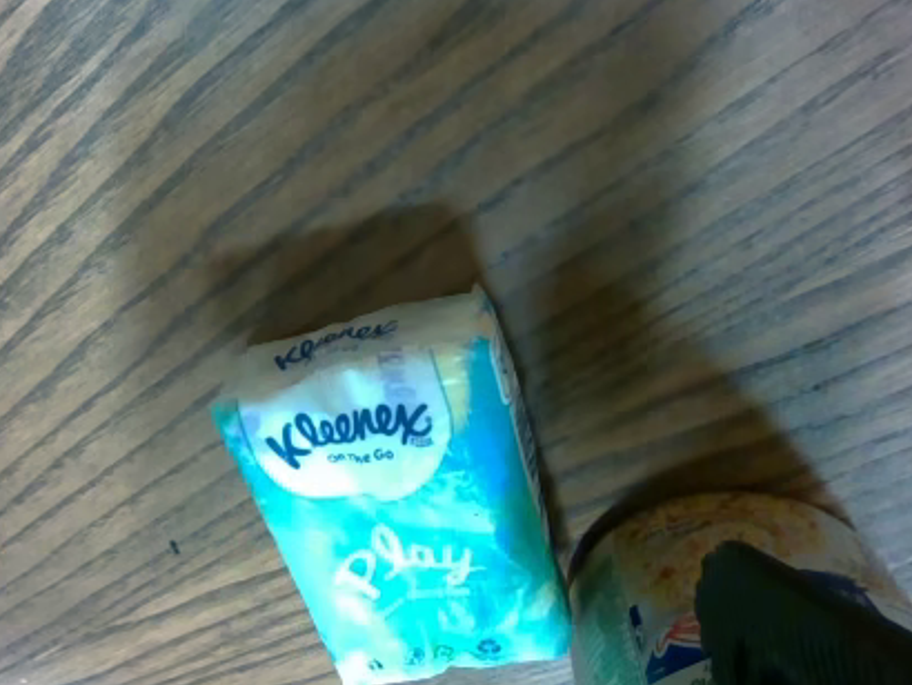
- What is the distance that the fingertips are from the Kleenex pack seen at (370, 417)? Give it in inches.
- Distance from the claw tips to the Kleenex pack seen at (370, 417) is estimated at 1.3 in.
